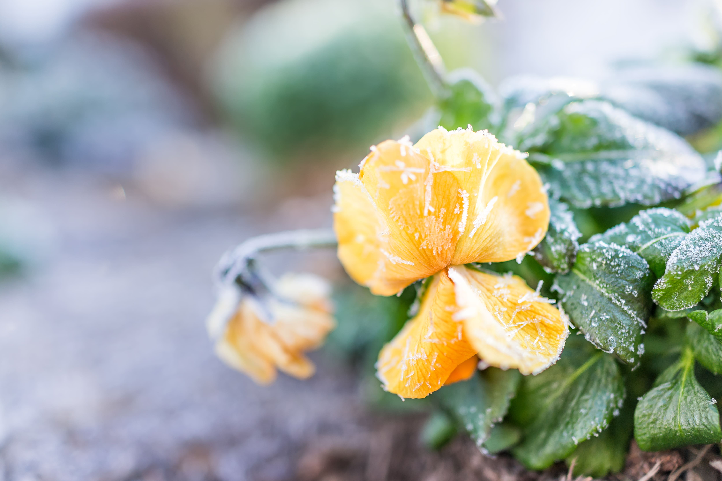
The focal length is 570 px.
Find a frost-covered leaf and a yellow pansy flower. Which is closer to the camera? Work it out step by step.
Frost-covered leaf: pixel (610, 156), depth ≈ 13.9 cm
Yellow pansy flower: pixel (437, 242), depth ≈ 11.0 cm
Comparison: 11.0 < 13.9
Closer to the camera: yellow pansy flower
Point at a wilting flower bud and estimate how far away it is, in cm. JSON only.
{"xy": [273, 328], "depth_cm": 15.2}
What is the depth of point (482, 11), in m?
0.143
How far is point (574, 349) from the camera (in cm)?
13.9
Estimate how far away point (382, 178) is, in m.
0.107
